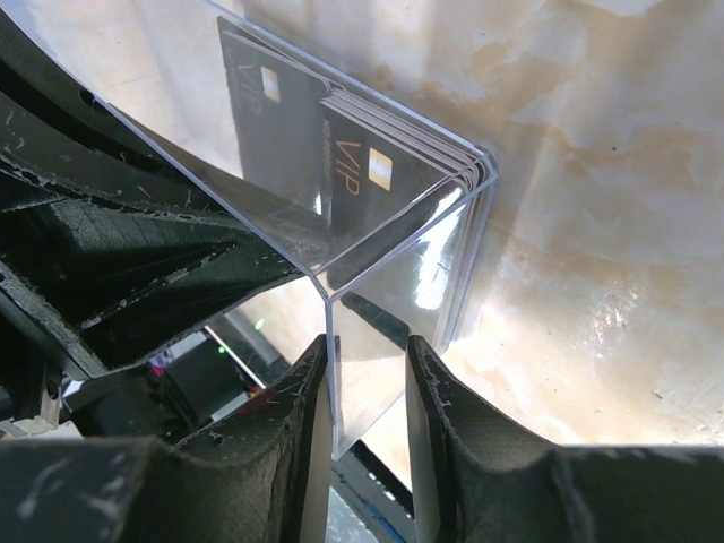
Is point (347, 464) nearer the camera than point (358, 69), or is it the reverse? point (358, 69)
Distance between point (347, 464) and point (77, 496) please
(Unit: centimetres) Round it. 39
Compute the norm of the vector from point (358, 69) to point (39, 105). (Unit: centimetres) Round it. 8
If I'm looking through this camera, how far away is point (39, 105)? (Unit: centimetres) Round it. 12
how far is point (598, 436) from point (720, 283) in real life
(Unit: centimetres) Round it. 7
Estimate how far from the lens point (77, 496) is. (Unit: centimetres) Round it. 3
